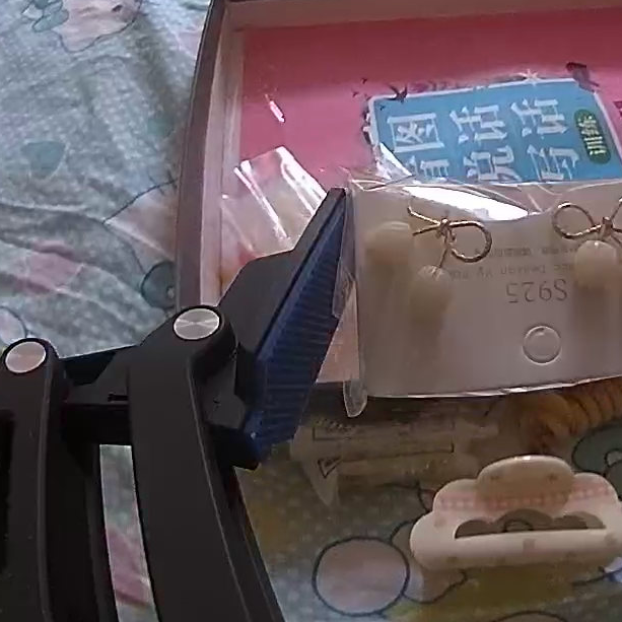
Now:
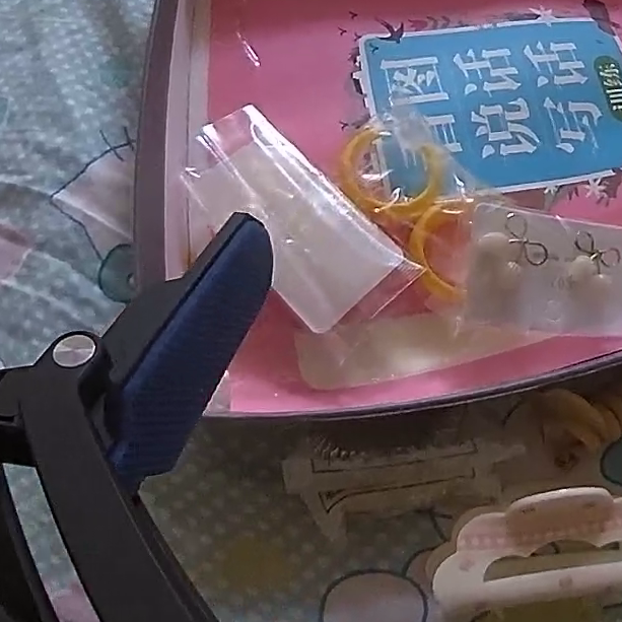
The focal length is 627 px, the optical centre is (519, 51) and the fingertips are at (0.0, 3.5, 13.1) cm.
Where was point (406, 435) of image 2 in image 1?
[396, 413]
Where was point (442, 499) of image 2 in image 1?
[426, 474]
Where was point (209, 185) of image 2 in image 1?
[243, 210]
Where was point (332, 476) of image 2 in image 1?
[329, 444]
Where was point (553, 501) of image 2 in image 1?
[518, 468]
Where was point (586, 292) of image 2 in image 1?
[562, 307]
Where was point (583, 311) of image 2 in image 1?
[556, 319]
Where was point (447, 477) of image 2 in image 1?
[429, 450]
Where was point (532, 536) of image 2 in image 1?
[500, 502]
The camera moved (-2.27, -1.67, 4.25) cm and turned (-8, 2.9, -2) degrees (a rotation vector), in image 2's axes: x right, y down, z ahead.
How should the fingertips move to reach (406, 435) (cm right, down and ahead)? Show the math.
Same point in image 1: (396, 413)
Lens distortion: noticeable, but triangulation still works here
Without the rotation = (396, 413) rotated by (8, -2.9, 2) degrees = (361, 303)
Parallax in y = 303 - 435 = -132 px
Pixels from centre = 303 - 51 = 252 px
Depth = (focal length × move down - pixels from centre × move ahead) / parallax = (627 × (-1.67) - 252 × 4.25) / (-132) = (-1047.09 - 1071) / (-132) = -2118.09 / (-132) = 16.0 cm
Right of the camera ≈ -3.4 cm
Down from the camera ≈ 11.5 cm
From the fingertips = (right, down, depth) - fingertips = (-3.4, 11.5, 16.0) - (0.0, 3.5, 13.1) = (-3.4, 8.0, 2.9) cm
Would closing now pinch that exact spot? no
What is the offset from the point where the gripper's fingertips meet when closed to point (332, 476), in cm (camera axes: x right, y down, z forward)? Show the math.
Same point in image 1: (329, 444)
Lens distortion: too large to triangulate
Estimated depth ≈ 13.9 cm
Right of the camera ≈ -5.2 cm
Down from the camera ≈ 11.8 cm
From the fingertips = (right, down, depth) - fingertips = (-5.2, 11.8, 13.9) - (0.0, 3.5, 13.1) = (-5.2, 8.3, 0.8) cm
Would closing now pinch that exact spot? no
